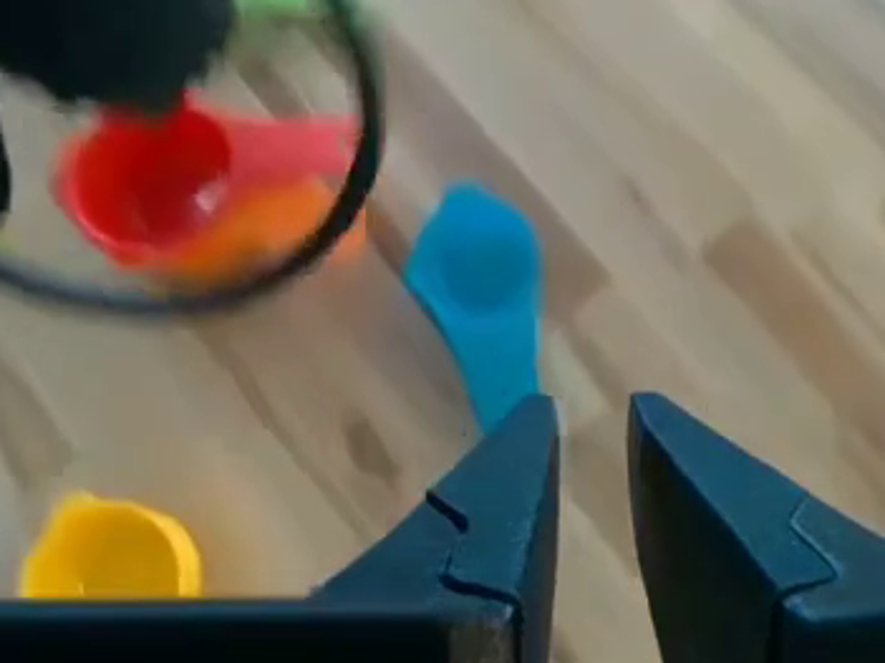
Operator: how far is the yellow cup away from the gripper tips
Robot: 360mm.
